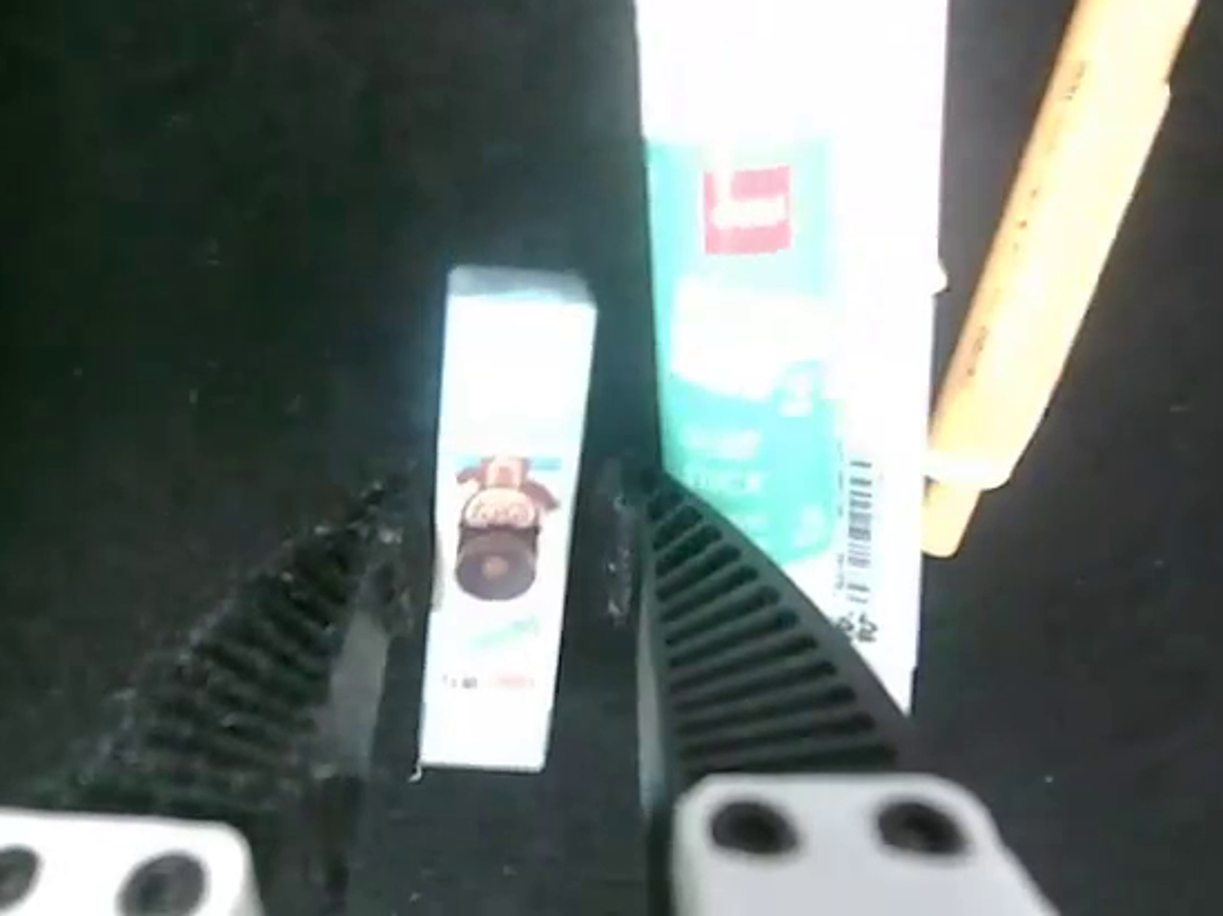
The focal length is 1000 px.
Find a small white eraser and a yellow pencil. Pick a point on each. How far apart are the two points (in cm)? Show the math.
Small white eraser: at (511, 393), depth ≈ 11.2 cm
Yellow pencil: at (1063, 181), depth ≈ 11.3 cm
Difference across the image ≈ 6.6 cm
Depth difference = 11.3 - 11.2 = 0.1 cm
Straight-line distance = √(difference across the image² + depth difference²) = √(6.6² + 0.1²) = 6.6 cm
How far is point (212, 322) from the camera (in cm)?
12.1
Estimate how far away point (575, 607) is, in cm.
13.6
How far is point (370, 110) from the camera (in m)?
0.113
